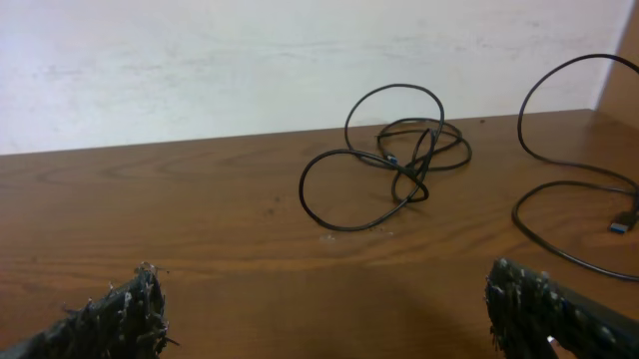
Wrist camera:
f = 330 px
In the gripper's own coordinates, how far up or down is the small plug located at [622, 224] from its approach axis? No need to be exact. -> 11 cm down
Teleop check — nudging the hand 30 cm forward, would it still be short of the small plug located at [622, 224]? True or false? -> false
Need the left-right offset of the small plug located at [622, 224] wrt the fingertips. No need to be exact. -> 32 cm right
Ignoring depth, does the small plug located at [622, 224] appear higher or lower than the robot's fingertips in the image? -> higher
